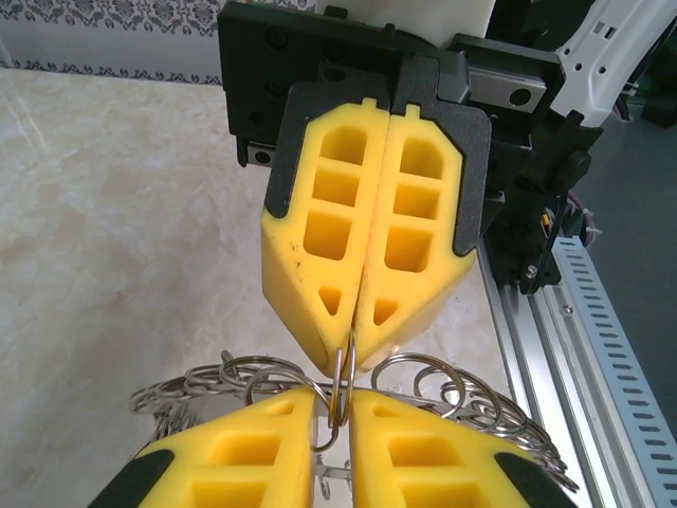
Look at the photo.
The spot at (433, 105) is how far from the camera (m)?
0.106
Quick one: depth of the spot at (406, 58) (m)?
0.113
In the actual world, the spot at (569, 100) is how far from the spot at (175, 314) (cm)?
40.0
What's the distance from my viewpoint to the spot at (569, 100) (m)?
0.358
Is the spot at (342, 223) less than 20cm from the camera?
yes
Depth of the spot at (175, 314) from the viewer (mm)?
383
